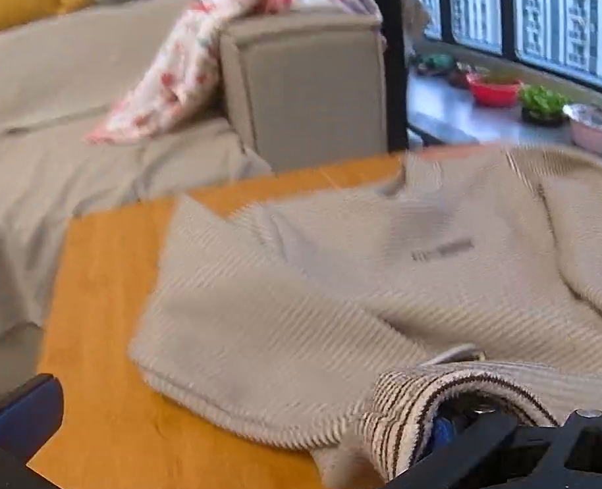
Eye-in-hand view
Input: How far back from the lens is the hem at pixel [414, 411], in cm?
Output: 11.5cm.
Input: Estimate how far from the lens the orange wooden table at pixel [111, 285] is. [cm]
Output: 36.4cm.
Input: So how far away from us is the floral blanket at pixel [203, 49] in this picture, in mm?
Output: 842mm.
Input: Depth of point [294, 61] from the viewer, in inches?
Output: 28.8in.
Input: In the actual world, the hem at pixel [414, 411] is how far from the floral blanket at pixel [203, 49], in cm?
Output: 85.3cm.
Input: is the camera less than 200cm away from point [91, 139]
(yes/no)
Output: Yes.
